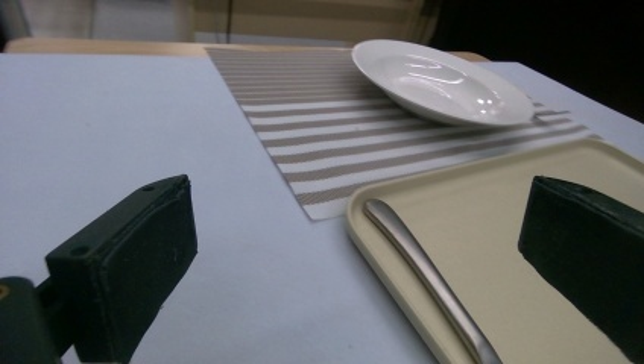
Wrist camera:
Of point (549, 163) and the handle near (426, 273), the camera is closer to the handle near (426, 273).
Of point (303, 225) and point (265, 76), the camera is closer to point (303, 225).
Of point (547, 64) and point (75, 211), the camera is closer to point (75, 211).
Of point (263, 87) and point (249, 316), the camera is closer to point (249, 316).
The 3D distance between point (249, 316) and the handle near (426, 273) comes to 9.9 cm.
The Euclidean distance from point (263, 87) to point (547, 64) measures 113.1 cm.
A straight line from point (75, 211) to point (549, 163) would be 40.3 cm long.
